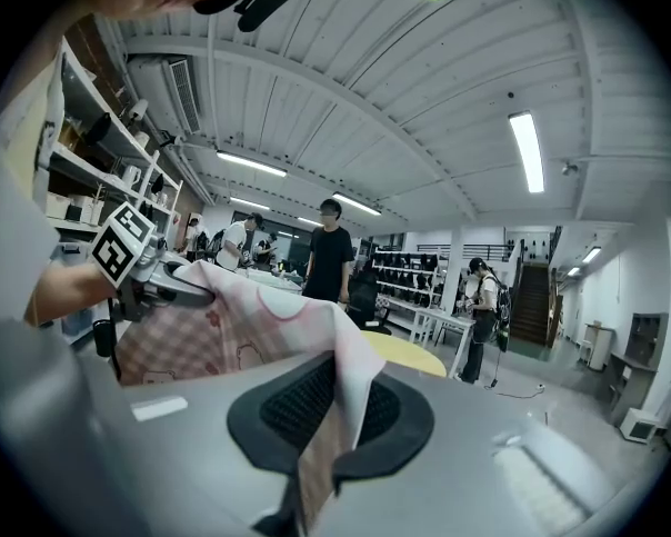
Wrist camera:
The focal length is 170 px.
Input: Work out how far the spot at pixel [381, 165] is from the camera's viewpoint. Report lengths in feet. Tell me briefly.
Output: I'd say 7.9 ft.
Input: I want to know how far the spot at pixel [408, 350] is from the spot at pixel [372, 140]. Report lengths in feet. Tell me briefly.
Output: Straight line: 8.0 ft.
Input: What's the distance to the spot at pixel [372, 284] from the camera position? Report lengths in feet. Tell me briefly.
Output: The depth is 7.9 ft.
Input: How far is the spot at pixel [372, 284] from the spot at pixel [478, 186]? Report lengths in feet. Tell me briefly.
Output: They're about 7.8 ft apart.
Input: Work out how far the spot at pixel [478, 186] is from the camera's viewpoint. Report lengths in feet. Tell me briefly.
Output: I'd say 6.8 ft.
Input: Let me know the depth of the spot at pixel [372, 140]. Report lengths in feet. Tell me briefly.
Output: Depth: 6.3 ft.
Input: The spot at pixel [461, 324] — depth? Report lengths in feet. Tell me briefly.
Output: 5.6 ft.
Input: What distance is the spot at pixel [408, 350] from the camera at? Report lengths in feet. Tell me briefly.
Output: Its depth is about 2.9 ft.
